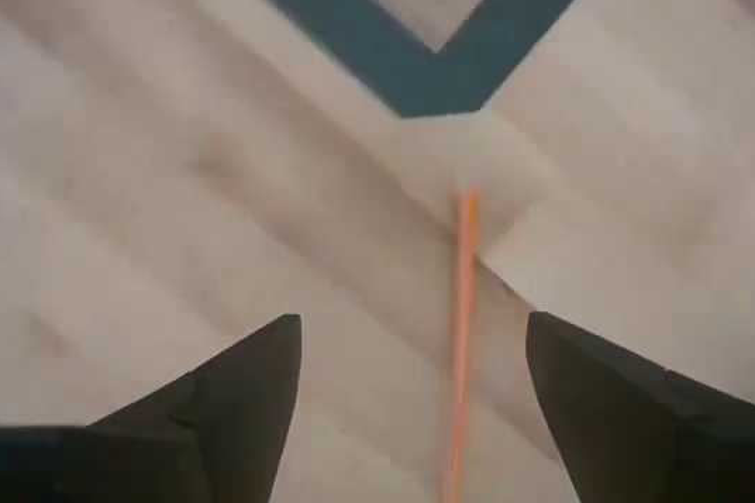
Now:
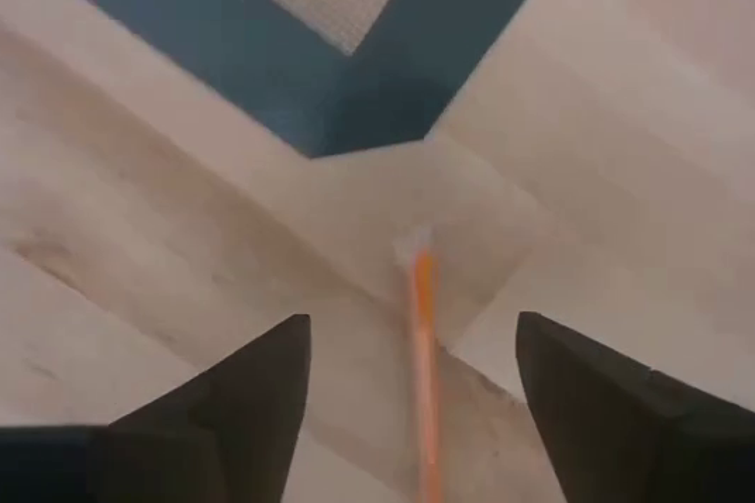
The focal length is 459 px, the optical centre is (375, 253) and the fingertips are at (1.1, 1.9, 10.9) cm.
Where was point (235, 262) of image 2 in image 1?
[342, 186]
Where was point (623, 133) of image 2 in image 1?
[611, 119]
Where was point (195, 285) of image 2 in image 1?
[312, 199]
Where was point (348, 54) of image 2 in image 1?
[435, 53]
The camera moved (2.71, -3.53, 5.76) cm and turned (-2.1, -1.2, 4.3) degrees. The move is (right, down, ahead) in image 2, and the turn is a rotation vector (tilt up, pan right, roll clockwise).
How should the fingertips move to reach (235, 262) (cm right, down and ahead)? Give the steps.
In image 1: (342, 186)
Lens distortion: small
Without the rotation = (342, 186) rotated by (2.1, 1.2, -4.3) degrees = (346, 171)
Shift in x = 346 − 235 = 111 px
Pixels from centre = 346 − 375 = -29 px
Depth = (focal length × move right − pixels from centre × move ahead) / shift = (459 × 2.71 − (-29) × 5.76) / 111 = (1243.89 − (-167.04)) / 111 = 1410.93 / 111 = 12.7 cm
Right of the camera = (x − centre x) × depth / focal length = (235 − 375) × 12.7 / 459 = -3.9 cm
Down from the camera = (y − centre y) × depth / focal length = (262 − 253) × 12.7 / 459 = 0.2 cm
From the fingertips = (right, down, depth) − fingertips = (-3.9, 0.2, 12.7) − (1.1, 1.9, 10.9) = (-5.0, -1.7, 1.8) cm
Is that point where the fingertips would close? no
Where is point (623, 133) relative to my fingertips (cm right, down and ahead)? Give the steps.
In image 1: (611, 119)
Lens distortion: small
Without the rotation = (611, 119) rotated by (2.1, 1.2, -4.3) degrees = (615, 81)
Shift in y = 81 − 133 = -52 px
Pixels from centre = 81 − 253 = -172 px
Depth = (focal length × move down − pixels from centre × move ahead) / shift = (459 × (-3.53) − (-172) × 5.76) / (-52) = (-1620.27 − (-990.72)) / (-52) = -629.55 / (-52) = 12.1 cm
Right of the camera = (x − centre x) × depth / focal length = (623 − 375) × 12.1 / 459 = 6.5 cm
Down from the camera = (y − centre y) × depth / focal length = (133 − 253) × 12.1 / 459 = -3.2 cm
From the fingertips = (right, down, depth) − fingertips = (6.5, -3.2, 12.1) − (1.1, 1.9, 10.9) = (5.4, -5.1, 1.2) cm
Is that point where the fingertips would close? no
